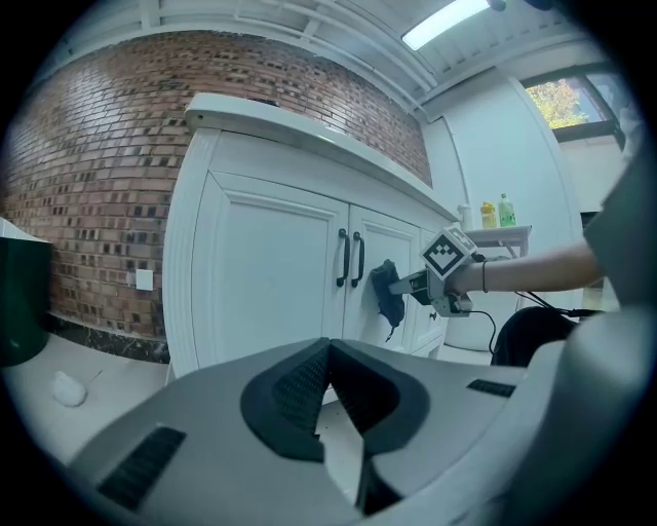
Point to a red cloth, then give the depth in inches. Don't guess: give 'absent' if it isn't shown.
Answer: absent
distance camera the handles at (x=346, y=257)
Don't guess: give 'absent' if it isn't shown.
Answer: The camera is 13.3 inches from the handles at (x=346, y=257).
I'm checking: the surface at (x=315, y=142) further than 20 inches from the camera? Reply YES or NO.
Answer: NO
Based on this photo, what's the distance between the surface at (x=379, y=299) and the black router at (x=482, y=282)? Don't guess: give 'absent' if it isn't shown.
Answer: absent
